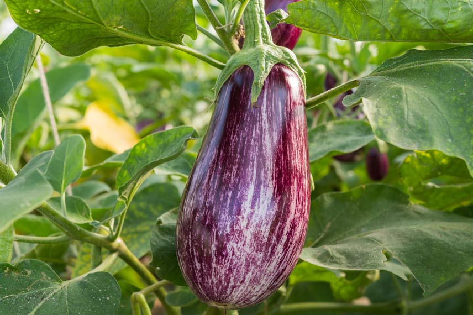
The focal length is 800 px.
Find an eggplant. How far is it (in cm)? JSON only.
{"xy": [247, 193], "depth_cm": 50.2}
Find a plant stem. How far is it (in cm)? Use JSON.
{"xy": [48, 99], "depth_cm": 71.0}
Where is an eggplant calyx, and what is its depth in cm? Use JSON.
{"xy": [260, 65], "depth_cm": 52.1}
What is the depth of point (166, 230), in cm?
57.8
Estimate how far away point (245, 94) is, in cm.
52.4
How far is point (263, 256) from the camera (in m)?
0.500
